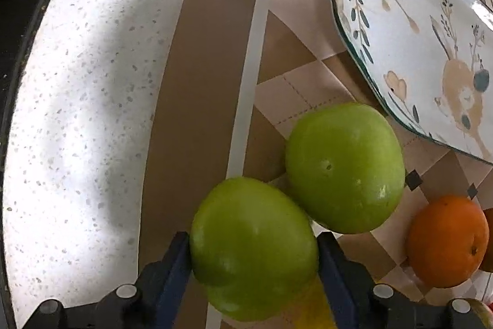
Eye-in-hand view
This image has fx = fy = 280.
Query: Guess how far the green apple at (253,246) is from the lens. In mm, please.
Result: 96 mm
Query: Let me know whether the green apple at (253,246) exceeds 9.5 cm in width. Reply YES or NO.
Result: NO
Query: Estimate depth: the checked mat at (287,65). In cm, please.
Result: 14.6 cm
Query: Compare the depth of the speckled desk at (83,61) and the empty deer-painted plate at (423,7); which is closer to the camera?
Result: The speckled desk
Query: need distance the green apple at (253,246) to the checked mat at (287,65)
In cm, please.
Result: 9.9 cm
